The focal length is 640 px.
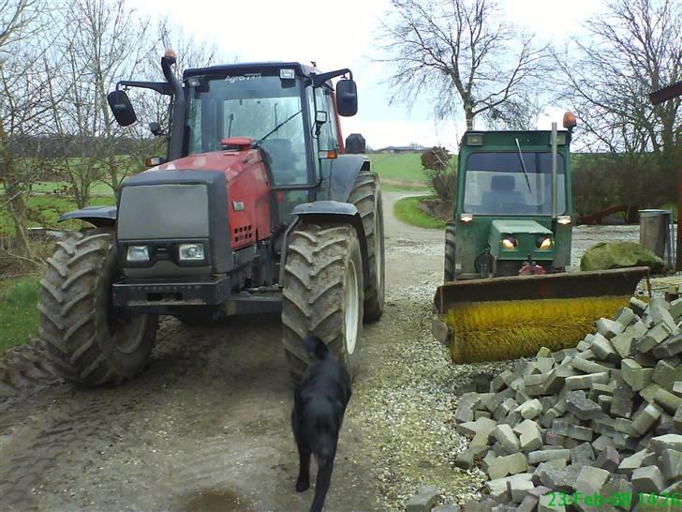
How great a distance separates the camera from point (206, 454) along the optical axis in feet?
13.3

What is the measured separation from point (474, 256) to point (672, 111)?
59.2 ft

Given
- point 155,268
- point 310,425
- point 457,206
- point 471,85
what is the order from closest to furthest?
point 310,425, point 155,268, point 457,206, point 471,85

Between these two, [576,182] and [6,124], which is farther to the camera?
[576,182]

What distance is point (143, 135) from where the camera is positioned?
14.1 metres

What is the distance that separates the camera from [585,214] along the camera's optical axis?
71.1 feet

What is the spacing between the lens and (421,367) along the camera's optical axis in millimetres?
5648

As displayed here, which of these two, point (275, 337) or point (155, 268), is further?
point (275, 337)

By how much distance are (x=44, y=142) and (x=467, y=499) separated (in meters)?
7.60

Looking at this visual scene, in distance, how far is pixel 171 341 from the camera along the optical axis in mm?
6555

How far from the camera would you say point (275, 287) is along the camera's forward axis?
17.0ft

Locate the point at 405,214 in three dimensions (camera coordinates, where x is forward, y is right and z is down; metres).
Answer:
(26.66, 2.66, -1.73)

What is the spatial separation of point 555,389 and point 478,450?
0.75 m

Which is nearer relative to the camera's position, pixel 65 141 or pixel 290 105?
pixel 290 105

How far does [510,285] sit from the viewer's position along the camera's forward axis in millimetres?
5082

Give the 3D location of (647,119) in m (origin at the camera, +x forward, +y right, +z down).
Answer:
(21.88, 10.42, -4.63)

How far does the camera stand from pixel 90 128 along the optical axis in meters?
10.9

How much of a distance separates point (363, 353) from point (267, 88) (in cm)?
257

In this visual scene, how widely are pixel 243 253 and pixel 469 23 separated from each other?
24.7 m

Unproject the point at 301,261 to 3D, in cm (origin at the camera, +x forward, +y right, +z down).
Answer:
(468, -29, 4)

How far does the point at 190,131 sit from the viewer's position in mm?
5789

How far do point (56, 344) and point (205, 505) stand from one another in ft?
6.66

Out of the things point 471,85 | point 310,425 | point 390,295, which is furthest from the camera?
point 471,85
